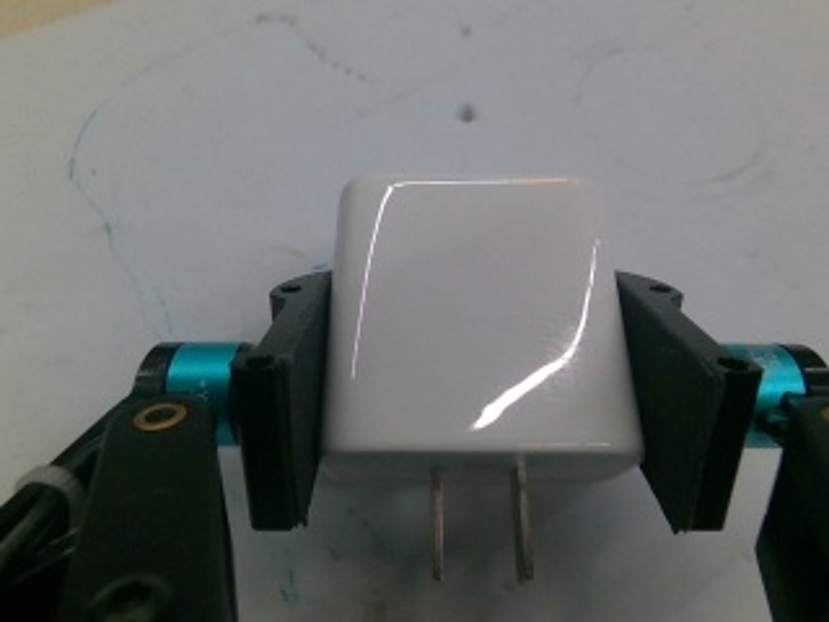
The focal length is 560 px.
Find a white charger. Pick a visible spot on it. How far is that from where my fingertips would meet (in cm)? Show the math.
Where the fingertips would meet: pixel (467, 348), depth ≈ 11.4 cm
White charger: pixel (477, 387), depth ≈ 7.6 cm
Ahead = object depth − fingertip depth = 7.6 − 11.4 = -3.8 cm
Right of the fingertips ≈ -0.2 cm
Down from the fingertips ≈ 0.3 cm
Total distance = √(ahead² + right² + down²) = √((-3.8)² + (-0.2)² + 0.3²) = 3.8 cm
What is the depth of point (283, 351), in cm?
7.0
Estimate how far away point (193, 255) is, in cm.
12.9
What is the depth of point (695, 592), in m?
0.099
